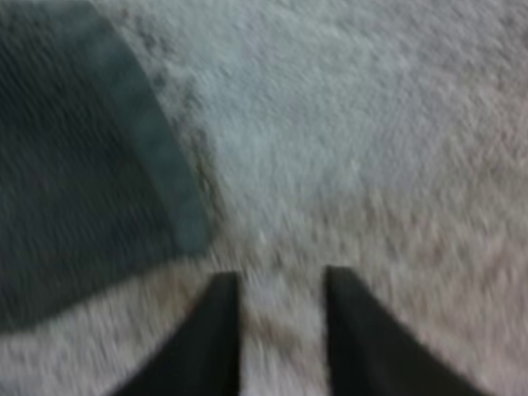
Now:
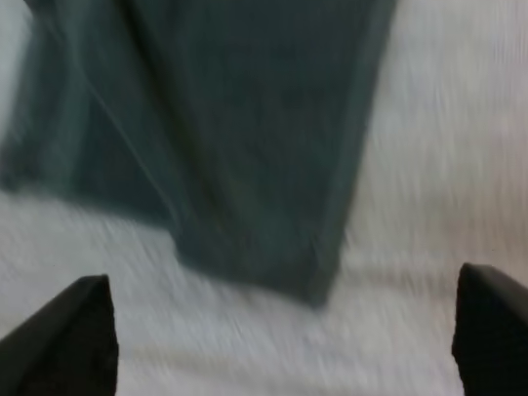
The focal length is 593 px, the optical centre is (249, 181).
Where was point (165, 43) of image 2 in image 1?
out of view
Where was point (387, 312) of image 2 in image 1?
out of view
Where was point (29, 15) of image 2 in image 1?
out of view
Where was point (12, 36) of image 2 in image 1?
out of view
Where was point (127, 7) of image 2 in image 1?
out of view
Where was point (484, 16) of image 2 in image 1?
out of view
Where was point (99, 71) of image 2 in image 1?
out of view
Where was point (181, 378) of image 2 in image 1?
out of view
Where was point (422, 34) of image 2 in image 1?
out of view
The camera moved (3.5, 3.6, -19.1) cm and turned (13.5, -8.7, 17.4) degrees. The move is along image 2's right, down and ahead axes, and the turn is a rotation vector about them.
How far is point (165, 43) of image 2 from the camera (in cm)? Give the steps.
Same point in image 1: out of view, so can't triangulate
Depth ≈ 38.9 cm
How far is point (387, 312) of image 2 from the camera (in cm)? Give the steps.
Same point in image 1: out of view, so can't triangulate
Depth ≈ 31.7 cm
